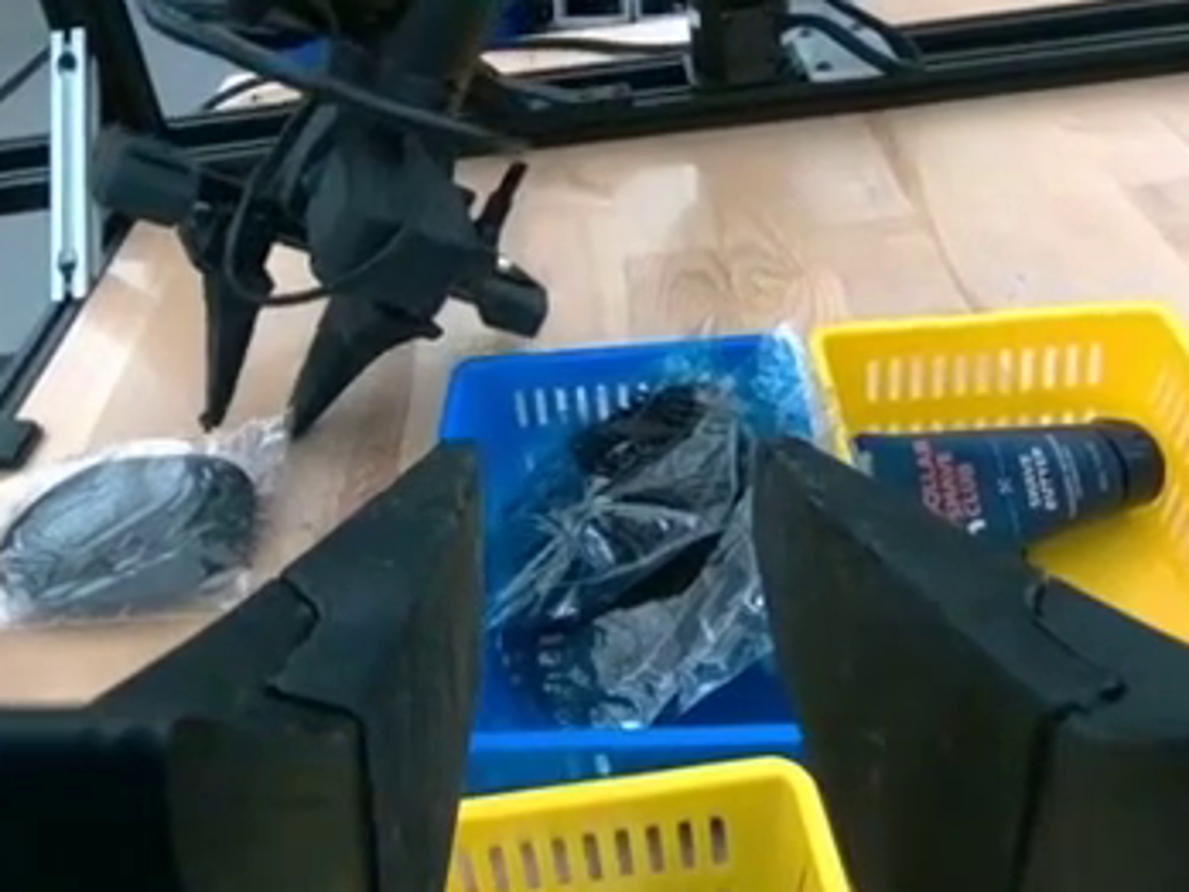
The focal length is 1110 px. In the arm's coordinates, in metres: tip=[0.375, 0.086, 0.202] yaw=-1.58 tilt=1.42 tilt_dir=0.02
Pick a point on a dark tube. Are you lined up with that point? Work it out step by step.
Dark tube: at (1016, 483)
Where the gripper would land if lowered straight down: below the picture
Offset right in the picture ≈ 0.112 m
Offset up in the picture ≈ 0.170 m
Picture right, in the arm's axes = (cos(yaw), sin(yaw)) = (cos(-1.58), sin(-1.58)) = (-0.009, -1.000)
Picture up, in the arm's axes = (-sin(yaw), cos(yaw)) = (1.000, -0.009)
Move = offset right * picture right + offset up * picture up = 0.112 * (-0.009, -1.000) + 0.170 * (1.000, -0.009) = (0.169, -0.114) m
New position = tip + move = (0.375, 0.086) + (0.169, -0.114) = (0.544, -0.028) m
Length of the move = sqrt(0.169^2 + (-0.114)^2) = 0.204 m
Lined up (within 0.02 m)? 0.204 >= 0.02, so no
